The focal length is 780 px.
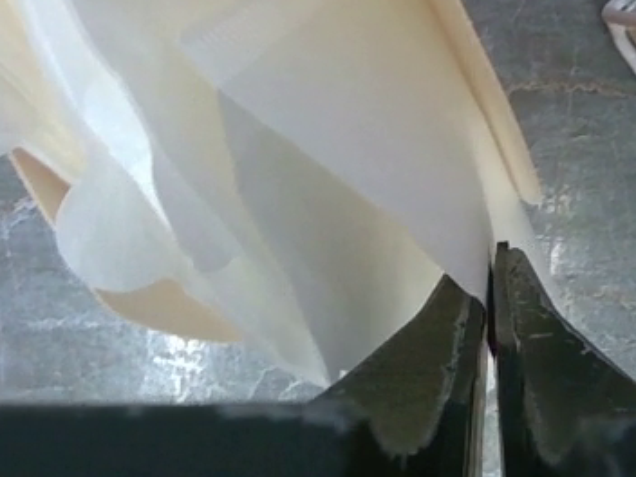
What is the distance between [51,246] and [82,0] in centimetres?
12.6

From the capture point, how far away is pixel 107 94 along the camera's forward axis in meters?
0.106

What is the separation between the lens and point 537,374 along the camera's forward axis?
85 millimetres

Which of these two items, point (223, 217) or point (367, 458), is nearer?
point (367, 458)

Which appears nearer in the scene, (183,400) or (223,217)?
(223,217)

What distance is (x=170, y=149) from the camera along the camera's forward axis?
4.31 inches

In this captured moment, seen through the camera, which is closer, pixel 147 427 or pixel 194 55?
pixel 147 427

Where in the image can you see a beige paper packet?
[454, 33]

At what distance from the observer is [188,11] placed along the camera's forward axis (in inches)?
4.39

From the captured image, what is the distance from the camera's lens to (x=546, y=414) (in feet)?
0.242

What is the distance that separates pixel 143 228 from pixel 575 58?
5.25 inches

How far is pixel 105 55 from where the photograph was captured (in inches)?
4.10

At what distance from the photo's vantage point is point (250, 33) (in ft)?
0.380

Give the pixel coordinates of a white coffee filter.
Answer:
(317, 114)

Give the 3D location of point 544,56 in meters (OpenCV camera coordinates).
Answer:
(0.060, -0.048, 0.198)

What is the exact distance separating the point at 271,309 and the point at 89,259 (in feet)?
0.089

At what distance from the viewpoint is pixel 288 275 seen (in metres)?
0.126

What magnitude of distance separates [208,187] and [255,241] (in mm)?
11

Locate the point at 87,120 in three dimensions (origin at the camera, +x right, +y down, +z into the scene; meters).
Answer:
(-0.028, -0.015, 0.107)
